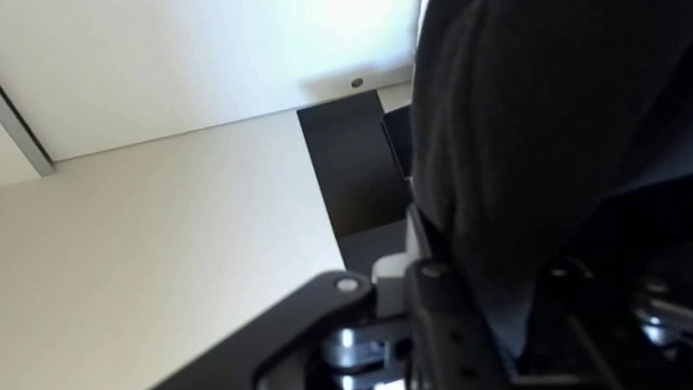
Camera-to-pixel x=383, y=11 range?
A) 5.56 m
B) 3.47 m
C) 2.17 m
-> C) 2.17 m
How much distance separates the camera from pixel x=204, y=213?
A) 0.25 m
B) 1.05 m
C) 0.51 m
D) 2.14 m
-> D) 2.14 m
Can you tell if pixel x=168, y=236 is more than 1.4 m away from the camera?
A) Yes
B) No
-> A) Yes
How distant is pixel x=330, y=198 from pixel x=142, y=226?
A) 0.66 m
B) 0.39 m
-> A) 0.66 m
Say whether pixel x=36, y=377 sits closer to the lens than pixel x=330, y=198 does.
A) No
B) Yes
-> B) Yes
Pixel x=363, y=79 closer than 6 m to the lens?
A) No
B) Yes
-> B) Yes
